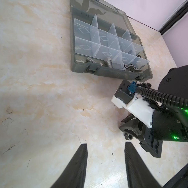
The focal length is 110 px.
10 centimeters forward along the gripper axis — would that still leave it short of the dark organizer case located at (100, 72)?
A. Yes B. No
A
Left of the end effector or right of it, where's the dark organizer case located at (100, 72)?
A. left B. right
A
